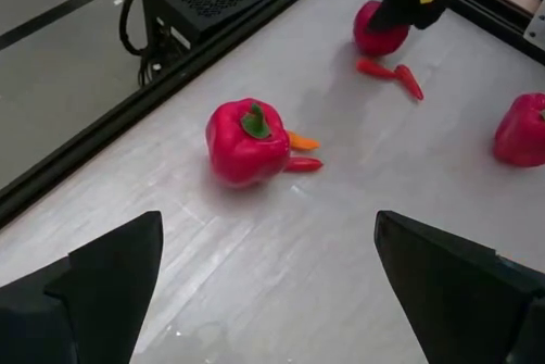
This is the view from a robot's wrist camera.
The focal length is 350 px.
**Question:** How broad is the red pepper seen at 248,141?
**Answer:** 7.0 cm

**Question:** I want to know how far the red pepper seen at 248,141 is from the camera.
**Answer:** Around 29.1 cm.

